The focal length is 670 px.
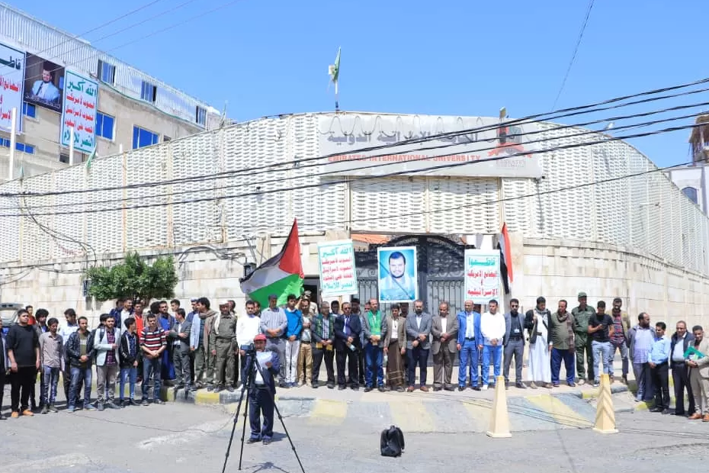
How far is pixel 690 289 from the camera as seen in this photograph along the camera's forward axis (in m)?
25.7

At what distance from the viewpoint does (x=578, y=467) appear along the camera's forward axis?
26.6 ft

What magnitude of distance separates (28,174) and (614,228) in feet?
100.0

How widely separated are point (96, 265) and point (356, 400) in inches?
503

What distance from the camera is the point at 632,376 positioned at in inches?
590

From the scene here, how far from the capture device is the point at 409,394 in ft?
41.1

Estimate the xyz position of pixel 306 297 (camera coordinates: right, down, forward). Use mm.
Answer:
(-990, 1254, 13609)

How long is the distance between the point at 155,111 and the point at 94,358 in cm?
3953

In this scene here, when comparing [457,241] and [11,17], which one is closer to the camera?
[457,241]

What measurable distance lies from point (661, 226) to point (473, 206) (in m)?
9.10

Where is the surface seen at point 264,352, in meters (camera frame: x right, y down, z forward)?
(-1.28, 1.63, 9.39)

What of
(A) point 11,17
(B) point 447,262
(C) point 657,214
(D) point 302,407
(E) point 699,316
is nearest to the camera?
(D) point 302,407

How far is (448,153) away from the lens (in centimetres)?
1707

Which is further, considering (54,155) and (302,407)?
(54,155)

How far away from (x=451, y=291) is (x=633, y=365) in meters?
4.59

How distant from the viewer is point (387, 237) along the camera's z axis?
55.0 ft

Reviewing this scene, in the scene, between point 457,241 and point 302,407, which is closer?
point 302,407

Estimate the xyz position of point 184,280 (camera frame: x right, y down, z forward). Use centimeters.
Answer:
(-476, 123, 1867)

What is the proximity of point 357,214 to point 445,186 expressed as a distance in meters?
2.39

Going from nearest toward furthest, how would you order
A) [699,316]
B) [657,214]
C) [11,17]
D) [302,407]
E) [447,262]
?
[302,407], [447,262], [657,214], [699,316], [11,17]

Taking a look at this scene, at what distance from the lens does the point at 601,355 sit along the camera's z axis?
43.2ft

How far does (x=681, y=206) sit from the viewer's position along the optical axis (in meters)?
26.0

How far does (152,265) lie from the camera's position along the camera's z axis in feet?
62.0
